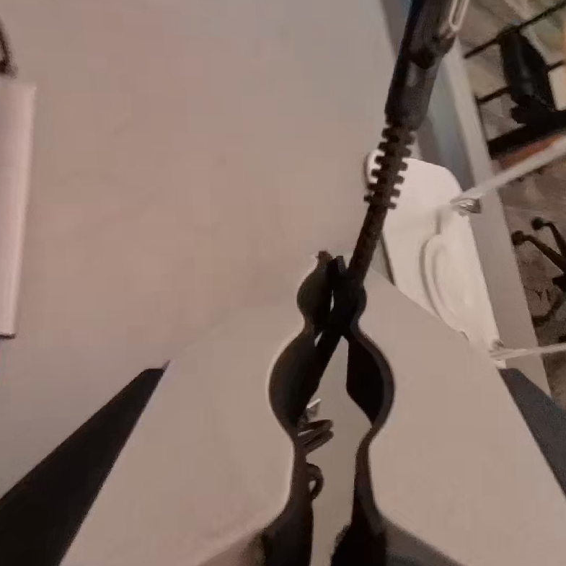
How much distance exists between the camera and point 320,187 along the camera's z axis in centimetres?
40.2

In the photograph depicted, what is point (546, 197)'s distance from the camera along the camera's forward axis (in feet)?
10.87

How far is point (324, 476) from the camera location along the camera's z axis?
0.33m

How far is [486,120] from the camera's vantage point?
2.88m

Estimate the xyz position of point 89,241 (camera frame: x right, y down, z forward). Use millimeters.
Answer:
(-81, -17, 261)

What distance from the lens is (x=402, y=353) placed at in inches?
3.80

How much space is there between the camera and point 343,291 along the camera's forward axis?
12.1 centimetres

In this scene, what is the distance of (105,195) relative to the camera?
275 mm

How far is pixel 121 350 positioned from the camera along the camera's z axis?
257 mm

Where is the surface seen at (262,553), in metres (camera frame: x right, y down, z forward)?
(-0.002, 0.032, 0.068)

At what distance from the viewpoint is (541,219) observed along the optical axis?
2953 millimetres
